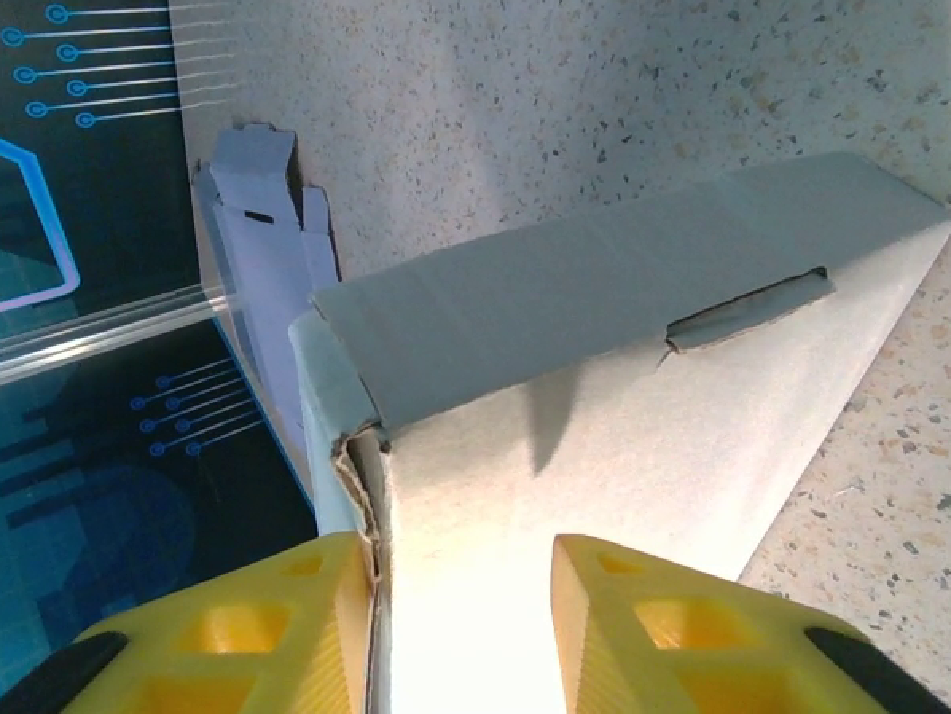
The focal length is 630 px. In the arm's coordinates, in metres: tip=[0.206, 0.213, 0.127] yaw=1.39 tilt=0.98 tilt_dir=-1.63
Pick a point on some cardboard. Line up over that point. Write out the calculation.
Cardboard: pixel (630, 375)
Where the gripper would land: (584, 498)
Gap right in the image ≈ 0.000 m
Gap up in the image ≈ 0.022 m
Image right, in the arm's axes = (cos(yaw), sin(yaw)) = (cos(1.39), sin(1.39)) = (0.180, 0.984)
Image up, in the arm's axes = (-sin(yaw), cos(yaw)) = (-0.984, 0.180)
Move = gap right * image right + gap up * image up = 0.000 * (0.180, 0.984) + 0.022 * (-0.984, 0.180) = (-0.022, 0.004) m
New position = tip + move = (0.206, 0.213) + (-0.022, 0.004) = (0.184, 0.217) m
Length of the move = sqrt((-0.022)^2 + 0.004^2) = 0.022 m
Already lined up (within 0.02 m)? 0.022 >= 0.02, so no
